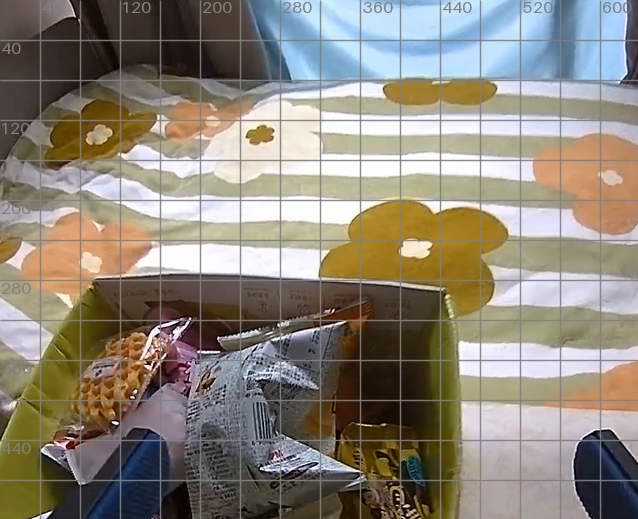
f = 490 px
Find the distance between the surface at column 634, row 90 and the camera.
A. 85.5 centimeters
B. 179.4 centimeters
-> A
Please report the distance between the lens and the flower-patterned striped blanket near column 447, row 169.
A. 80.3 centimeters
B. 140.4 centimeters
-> A
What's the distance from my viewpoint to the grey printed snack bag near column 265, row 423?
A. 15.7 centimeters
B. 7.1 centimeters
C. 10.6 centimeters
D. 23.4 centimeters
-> D
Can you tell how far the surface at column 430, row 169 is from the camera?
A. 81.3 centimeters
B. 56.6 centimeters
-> A
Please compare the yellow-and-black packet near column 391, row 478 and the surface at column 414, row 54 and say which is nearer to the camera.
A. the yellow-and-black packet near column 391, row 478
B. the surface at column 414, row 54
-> A
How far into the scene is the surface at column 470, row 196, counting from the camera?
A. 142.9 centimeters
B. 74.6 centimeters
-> B
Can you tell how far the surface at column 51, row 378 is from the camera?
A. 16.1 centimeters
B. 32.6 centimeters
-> B
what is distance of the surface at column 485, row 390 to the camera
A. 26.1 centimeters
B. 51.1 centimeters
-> B
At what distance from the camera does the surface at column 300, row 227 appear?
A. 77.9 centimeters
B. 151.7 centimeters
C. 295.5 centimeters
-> A
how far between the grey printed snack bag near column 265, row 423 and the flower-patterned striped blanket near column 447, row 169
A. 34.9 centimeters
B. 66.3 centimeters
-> B
